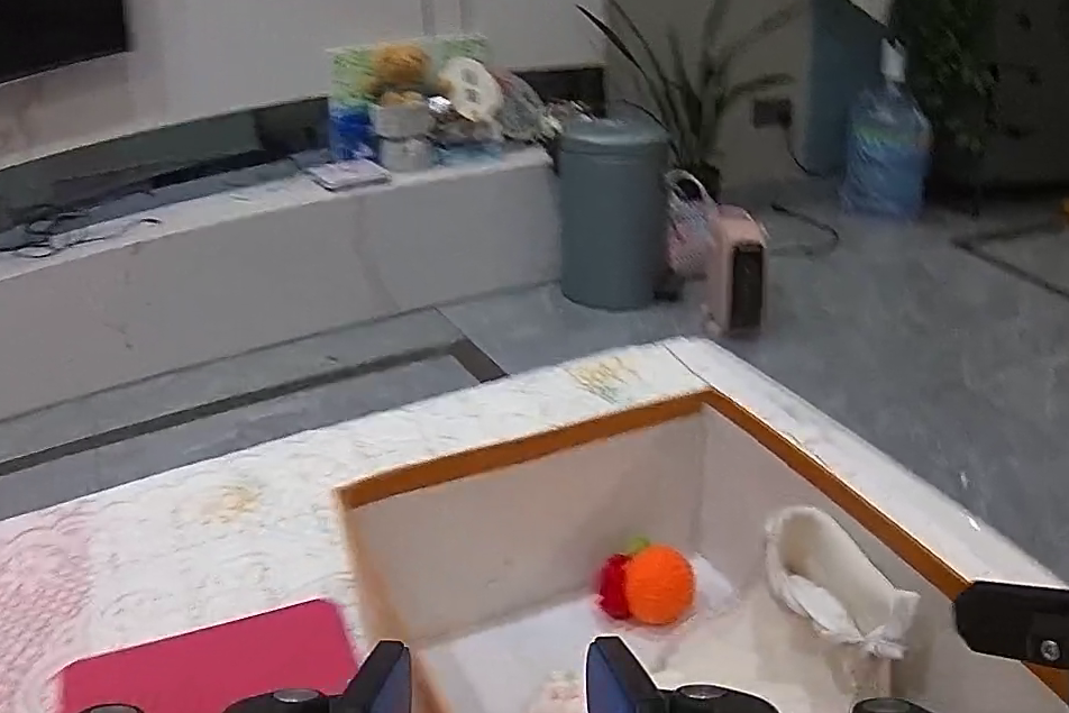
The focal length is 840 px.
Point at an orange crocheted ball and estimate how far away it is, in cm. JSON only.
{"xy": [658, 578], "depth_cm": 42.8}
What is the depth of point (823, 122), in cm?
239.2
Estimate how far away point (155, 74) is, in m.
1.560
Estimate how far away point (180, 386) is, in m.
1.611
